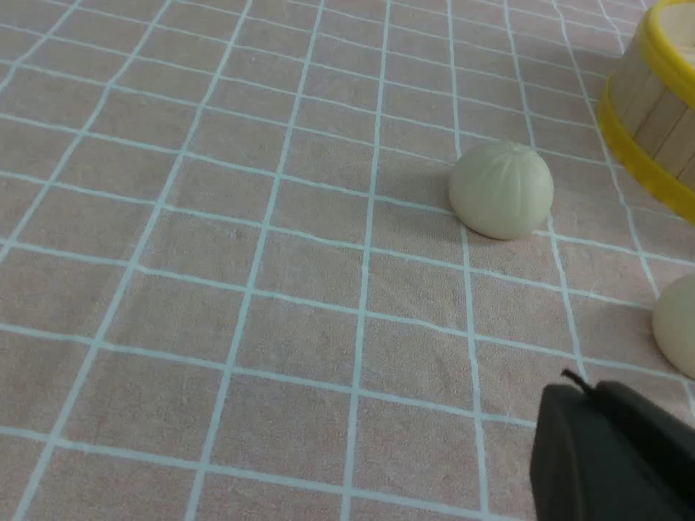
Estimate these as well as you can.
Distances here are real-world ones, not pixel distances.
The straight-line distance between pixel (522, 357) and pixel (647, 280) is 102 mm.
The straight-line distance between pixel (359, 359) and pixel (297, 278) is 48 mm.
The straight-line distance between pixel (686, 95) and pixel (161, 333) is 304 mm.
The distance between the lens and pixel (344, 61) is 441 mm.
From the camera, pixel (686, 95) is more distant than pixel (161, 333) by 117 mm.
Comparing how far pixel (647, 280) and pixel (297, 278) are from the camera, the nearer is pixel (297, 278).
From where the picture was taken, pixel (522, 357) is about 278 mm away.
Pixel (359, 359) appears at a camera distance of 258 mm.
